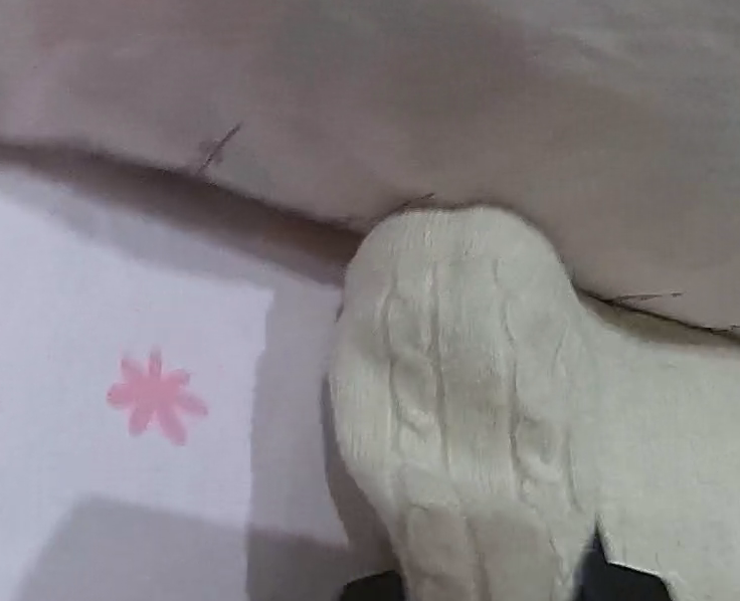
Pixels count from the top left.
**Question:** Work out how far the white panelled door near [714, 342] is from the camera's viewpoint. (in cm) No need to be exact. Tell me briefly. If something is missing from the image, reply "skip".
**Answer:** skip

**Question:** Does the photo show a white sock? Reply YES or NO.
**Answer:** YES

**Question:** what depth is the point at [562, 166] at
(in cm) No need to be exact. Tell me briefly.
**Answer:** The point at [562, 166] has a depth from the camera of 11 centimeters.

